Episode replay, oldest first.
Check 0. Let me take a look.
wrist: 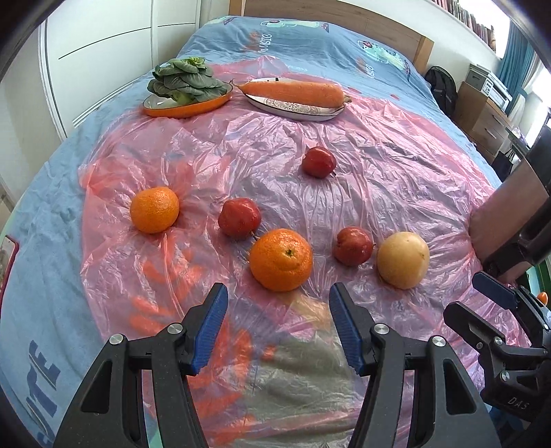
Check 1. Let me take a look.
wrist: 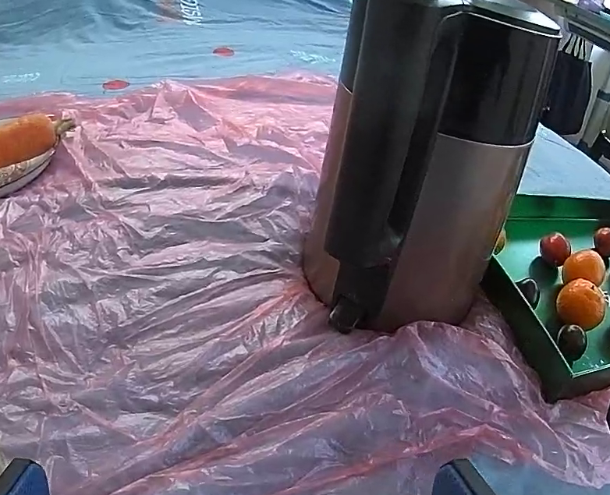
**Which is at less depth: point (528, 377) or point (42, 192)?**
point (528, 377)

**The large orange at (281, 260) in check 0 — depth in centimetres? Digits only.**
13.4

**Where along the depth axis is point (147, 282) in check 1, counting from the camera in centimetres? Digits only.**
33.3

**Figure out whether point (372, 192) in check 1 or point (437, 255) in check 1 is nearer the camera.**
point (372, 192) in check 1

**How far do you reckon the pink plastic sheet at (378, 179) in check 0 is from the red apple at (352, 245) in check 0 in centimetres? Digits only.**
11.7

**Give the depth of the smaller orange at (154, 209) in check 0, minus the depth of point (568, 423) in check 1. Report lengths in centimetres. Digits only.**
-13.0

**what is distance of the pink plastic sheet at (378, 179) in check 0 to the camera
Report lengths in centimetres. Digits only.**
22.4

